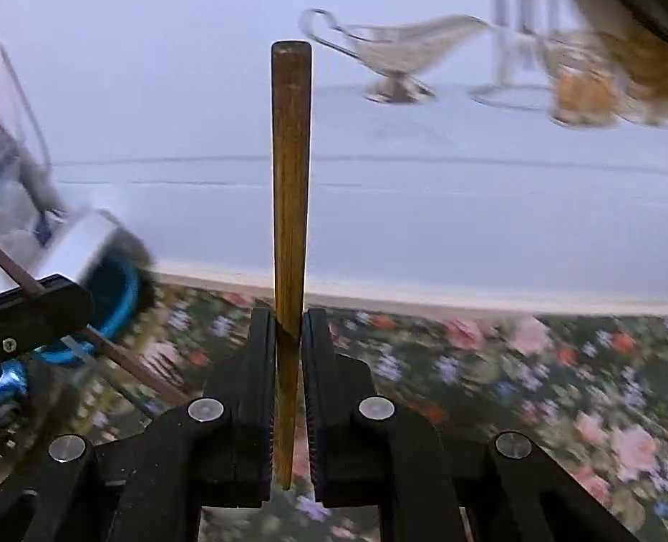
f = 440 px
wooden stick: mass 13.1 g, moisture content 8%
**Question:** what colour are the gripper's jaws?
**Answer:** black

**Question:** Please tell me whether the surface at (605,456) or the tablecloth near (544,386) is farther from the camera.
**Answer:** tablecloth near (544,386)

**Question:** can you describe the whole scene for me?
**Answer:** a black gripper is holding a tapered wooden stick upright in the middle of the view. behind it is a dark floral-patterned surface with pink and red flowers, and beyond that a pale white-blue surface with a gravy boat and some glassware on it. there's also something round and blue over on the left.

**Question:** distance the surface at (337,382) and the surface at (605,456)
Report lengths in centimetres. Leave out the unit.
**Answer:** 38.4

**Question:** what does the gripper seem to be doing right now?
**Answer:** holding up a wooden stick

**Question:** distance camera the surface at (337,382)
Report lengths in centimetres. Leave out the unit.
**Answer:** 9.1

**Question:** What's the depth to the surface at (230,479), in centimetres? Leave out the unit.
**Answer:** 6.8

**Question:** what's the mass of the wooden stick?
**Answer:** 13.1 g

